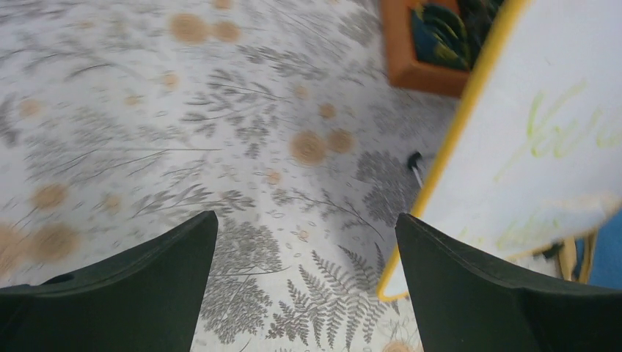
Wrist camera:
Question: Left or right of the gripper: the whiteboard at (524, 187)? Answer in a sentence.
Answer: Relative to the end effector, the whiteboard at (524, 187) falls on the right.

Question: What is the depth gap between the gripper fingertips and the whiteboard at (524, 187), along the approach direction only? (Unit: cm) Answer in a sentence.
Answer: The whiteboard at (524, 187) lies ahead of the gripper tips, along the gripper axis, by 8 cm.

